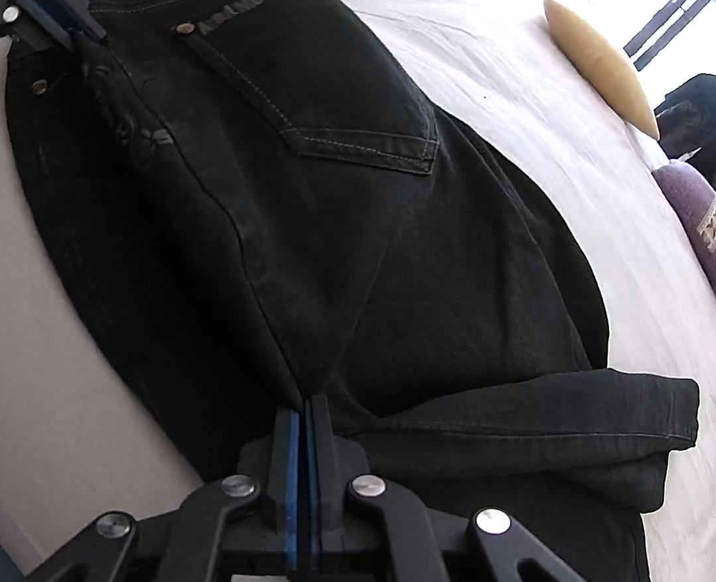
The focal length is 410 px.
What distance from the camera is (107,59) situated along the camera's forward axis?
0.12 meters

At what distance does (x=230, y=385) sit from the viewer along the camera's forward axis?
124mm

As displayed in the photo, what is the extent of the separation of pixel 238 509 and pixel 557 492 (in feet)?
0.55

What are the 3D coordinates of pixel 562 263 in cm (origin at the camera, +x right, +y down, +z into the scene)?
(12.0, -1.6, 21.4)

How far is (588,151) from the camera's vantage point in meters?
0.47

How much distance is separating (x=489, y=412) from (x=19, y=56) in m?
0.28

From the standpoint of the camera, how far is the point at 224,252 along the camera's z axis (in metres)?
0.12

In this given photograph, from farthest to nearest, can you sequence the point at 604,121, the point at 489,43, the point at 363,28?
1. the point at 604,121
2. the point at 489,43
3. the point at 363,28

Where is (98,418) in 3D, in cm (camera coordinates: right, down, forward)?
(-8.3, 4.2, 10.7)

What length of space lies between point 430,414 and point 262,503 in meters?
0.08

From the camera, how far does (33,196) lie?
118 mm

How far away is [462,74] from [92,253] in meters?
0.36

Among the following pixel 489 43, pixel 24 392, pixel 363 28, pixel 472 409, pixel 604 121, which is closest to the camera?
pixel 24 392

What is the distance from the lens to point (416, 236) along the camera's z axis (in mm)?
156

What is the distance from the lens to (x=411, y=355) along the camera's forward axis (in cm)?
14.2

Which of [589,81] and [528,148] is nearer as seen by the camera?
[528,148]

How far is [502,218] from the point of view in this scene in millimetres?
188

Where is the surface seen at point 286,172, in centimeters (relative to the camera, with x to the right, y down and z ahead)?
(-2.5, -4.3, 14.1)

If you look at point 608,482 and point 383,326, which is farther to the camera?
point 608,482

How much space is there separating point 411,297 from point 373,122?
0.07m

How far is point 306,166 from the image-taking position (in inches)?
5.69

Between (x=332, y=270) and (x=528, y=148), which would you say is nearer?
(x=332, y=270)

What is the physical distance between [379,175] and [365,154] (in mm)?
10
